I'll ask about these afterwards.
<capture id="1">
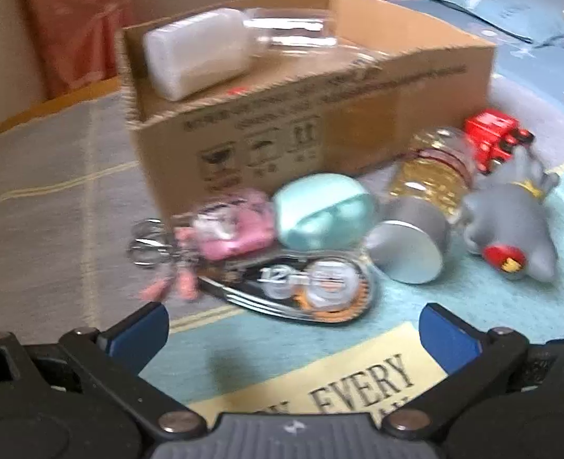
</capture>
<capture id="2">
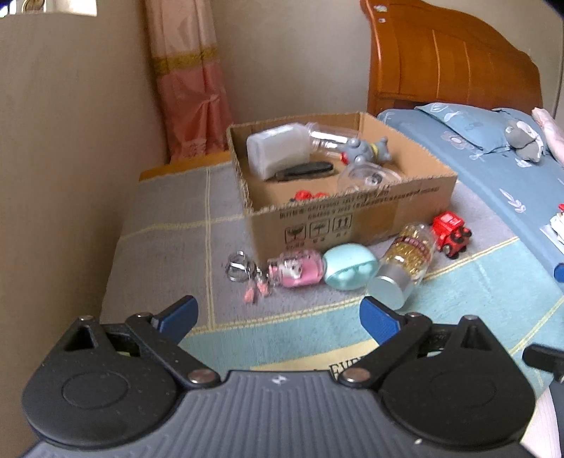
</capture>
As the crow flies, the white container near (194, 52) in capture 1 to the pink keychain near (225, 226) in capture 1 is 18.1 cm.
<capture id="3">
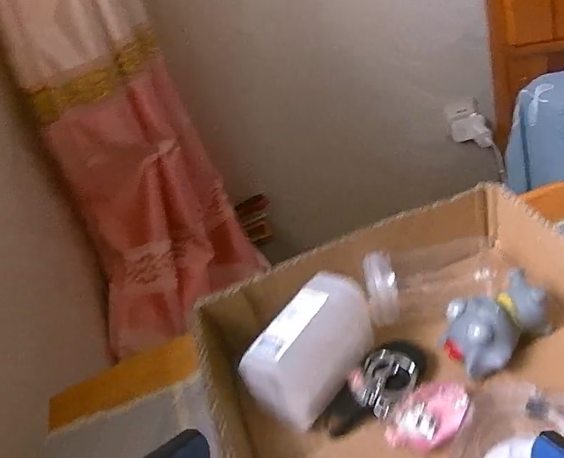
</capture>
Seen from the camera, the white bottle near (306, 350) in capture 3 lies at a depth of 30.3 cm.
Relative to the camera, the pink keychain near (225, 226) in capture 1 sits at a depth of 19.9 cm.
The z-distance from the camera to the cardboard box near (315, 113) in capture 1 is 20.5 cm.
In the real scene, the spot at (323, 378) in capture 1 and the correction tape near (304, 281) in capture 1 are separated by 4.7 cm, point to point.
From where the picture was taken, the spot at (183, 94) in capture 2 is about 73.6 cm away.
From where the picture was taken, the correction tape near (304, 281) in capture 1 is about 18.5 cm away.
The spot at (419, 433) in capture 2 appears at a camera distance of 3.5 cm.
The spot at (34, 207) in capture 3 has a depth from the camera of 72.1 cm.
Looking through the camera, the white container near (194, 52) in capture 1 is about 29.8 cm away.
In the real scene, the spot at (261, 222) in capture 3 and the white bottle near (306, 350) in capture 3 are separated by 89.1 cm, point to point.
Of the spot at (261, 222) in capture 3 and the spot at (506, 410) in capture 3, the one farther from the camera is the spot at (261, 222) in capture 3.
